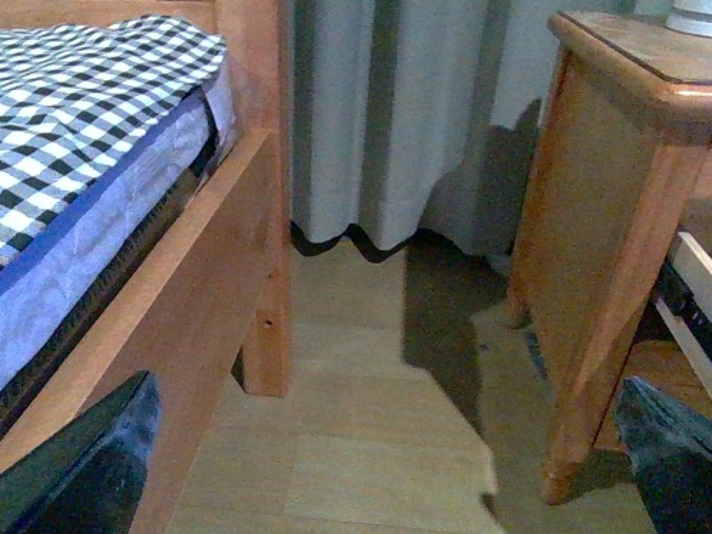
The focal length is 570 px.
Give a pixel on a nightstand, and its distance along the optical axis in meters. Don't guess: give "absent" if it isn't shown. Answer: <621, 109>, 0.528 m
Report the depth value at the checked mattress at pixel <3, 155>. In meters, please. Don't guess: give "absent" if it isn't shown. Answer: 0.258 m
